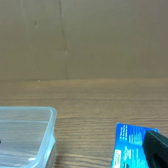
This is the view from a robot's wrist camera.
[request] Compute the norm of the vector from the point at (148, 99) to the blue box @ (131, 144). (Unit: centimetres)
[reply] About 23 centimetres, straight-line.
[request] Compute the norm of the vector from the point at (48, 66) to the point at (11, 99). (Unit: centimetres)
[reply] About 20 centimetres, straight-line.
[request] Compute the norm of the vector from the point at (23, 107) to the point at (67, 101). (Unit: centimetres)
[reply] About 21 centimetres, straight-line.
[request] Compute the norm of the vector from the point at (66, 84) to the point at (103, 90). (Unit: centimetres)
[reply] About 15 centimetres, straight-line.
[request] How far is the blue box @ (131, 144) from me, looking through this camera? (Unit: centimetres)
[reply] Close to 28 centimetres.
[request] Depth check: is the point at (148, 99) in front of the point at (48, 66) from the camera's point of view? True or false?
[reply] True
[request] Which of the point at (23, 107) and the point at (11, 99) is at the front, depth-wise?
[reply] Should be the point at (23, 107).
